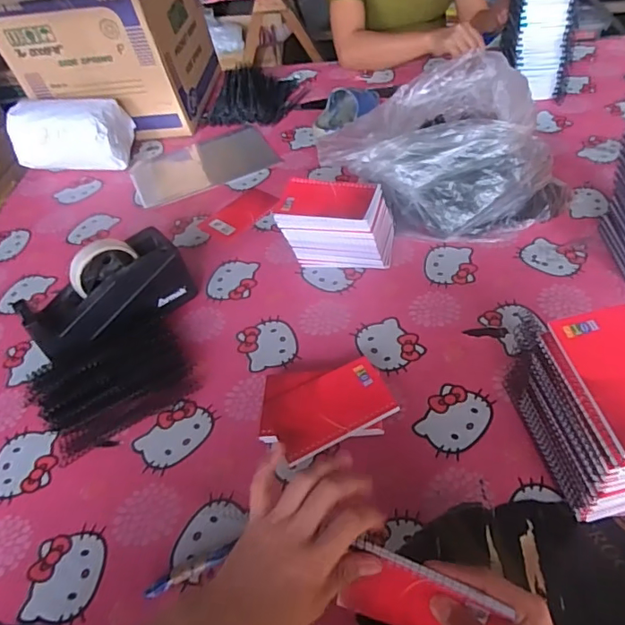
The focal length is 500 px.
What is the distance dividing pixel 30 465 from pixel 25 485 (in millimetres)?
25

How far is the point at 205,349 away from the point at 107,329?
5.08 inches

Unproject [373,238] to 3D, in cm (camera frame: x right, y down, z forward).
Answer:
(8.8, -10.1, 68.1)

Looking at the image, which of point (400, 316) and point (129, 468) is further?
point (400, 316)

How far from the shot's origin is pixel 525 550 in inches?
17.77

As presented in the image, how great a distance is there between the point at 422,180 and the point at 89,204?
0.649 m

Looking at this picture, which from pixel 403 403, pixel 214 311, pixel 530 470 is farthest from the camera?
pixel 214 311

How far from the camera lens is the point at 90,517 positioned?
0.561 metres

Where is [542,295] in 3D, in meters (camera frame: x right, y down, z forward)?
(0.313, -0.022, 0.647)

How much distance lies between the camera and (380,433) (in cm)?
55.4

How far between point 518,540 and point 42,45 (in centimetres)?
112.7

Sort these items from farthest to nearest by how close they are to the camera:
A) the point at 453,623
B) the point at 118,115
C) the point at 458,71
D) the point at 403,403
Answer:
the point at 118,115, the point at 458,71, the point at 403,403, the point at 453,623

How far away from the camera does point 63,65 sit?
102.8cm

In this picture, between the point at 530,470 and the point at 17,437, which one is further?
the point at 17,437

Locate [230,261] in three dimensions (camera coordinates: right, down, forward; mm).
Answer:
(-121, -80, 807)

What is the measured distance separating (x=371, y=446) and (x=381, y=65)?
37.49 inches

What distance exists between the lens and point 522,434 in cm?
52.2

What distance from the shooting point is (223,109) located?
1.086 m

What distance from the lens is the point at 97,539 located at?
1.791 feet

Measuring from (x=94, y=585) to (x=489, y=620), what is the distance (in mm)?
372

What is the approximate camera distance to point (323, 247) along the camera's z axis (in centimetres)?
71.9

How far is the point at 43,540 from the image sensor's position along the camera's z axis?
0.556m

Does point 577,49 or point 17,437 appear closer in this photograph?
point 17,437
